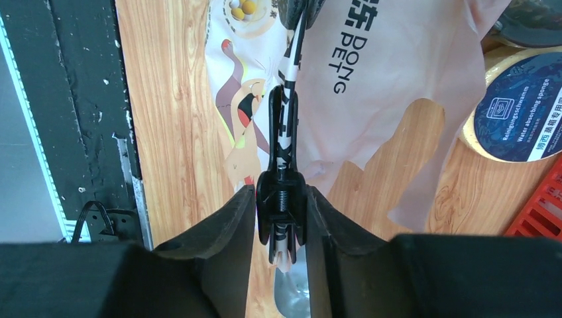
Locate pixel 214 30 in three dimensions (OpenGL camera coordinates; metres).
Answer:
(-0.042, 0.083, -0.185)

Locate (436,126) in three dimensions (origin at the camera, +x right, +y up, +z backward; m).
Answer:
(0.163, 0.031, -0.290)

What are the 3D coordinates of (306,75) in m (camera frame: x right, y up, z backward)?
(0.015, 0.044, -0.152)

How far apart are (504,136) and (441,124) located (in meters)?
0.054

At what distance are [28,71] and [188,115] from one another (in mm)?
179

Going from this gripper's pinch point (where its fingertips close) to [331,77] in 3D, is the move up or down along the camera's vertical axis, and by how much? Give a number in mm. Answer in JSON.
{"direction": "up", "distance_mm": 61}

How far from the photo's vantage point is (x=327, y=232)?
84 millimetres

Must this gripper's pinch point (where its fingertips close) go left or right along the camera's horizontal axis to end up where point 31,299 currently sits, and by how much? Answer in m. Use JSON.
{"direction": "left", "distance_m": 0.021}

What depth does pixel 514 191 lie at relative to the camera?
31.0 centimetres

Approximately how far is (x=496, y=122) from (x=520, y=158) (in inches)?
1.74

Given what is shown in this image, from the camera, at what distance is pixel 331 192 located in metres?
0.334

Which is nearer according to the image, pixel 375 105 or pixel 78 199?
pixel 375 105

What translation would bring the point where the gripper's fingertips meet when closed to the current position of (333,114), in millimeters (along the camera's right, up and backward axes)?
(38, 43, -16)

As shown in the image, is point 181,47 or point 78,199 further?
point 78,199

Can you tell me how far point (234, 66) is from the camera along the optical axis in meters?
0.196

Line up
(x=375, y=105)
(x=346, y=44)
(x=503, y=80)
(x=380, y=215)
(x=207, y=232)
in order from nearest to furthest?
(x=207, y=232), (x=346, y=44), (x=375, y=105), (x=503, y=80), (x=380, y=215)

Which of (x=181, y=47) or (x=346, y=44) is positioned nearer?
(x=346, y=44)

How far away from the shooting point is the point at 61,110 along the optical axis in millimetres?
320

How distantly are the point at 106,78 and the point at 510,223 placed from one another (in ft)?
1.584

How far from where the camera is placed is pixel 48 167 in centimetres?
35.4

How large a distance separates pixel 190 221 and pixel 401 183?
26.6 centimetres

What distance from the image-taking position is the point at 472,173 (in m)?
0.306

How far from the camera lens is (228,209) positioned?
10.6 centimetres

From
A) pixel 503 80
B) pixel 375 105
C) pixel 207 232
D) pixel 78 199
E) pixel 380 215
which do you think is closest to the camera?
pixel 207 232

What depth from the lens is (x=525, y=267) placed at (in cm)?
3.2

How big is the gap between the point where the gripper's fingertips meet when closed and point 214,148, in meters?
0.191

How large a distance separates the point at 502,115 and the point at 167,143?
0.334 m
